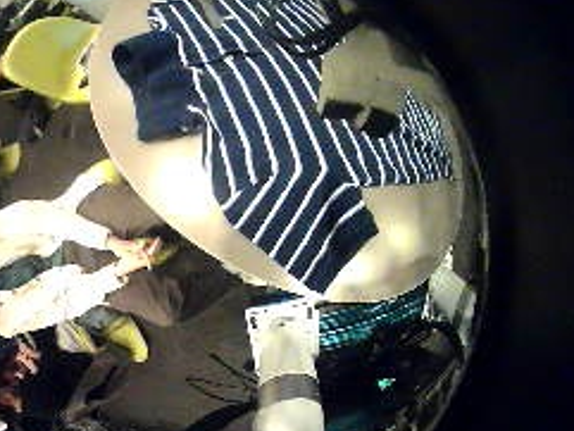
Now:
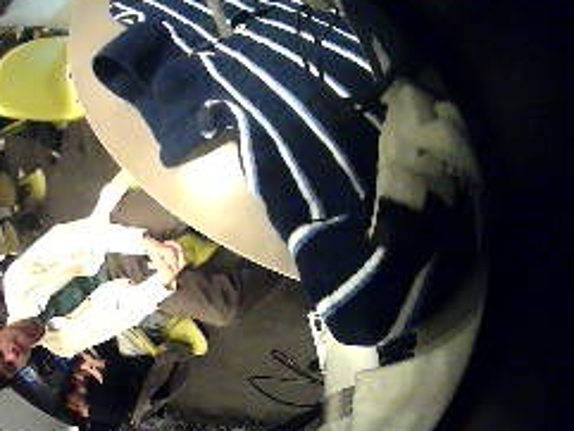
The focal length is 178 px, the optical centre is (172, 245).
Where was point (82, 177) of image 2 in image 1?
[57, 162]
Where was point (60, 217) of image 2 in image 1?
[25, 196]
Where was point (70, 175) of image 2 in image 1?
[46, 157]
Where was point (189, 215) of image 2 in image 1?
[154, 202]
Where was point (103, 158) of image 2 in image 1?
[84, 147]
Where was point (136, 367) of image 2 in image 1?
[74, 365]
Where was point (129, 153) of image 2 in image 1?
[116, 141]
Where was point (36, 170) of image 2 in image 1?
[14, 143]
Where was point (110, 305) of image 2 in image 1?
[58, 290]
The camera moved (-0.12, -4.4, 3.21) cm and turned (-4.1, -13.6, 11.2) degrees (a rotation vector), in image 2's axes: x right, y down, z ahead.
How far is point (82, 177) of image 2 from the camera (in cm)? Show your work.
Same point in image 1: (57, 162)
Lens distortion: too large to triangulate
Depth by eye ≈ 153.7 cm
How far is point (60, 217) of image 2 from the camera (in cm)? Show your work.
Same point in image 1: (25, 196)
Lens distortion: too large to triangulate
Depth by eye ≈ 210.7 cm
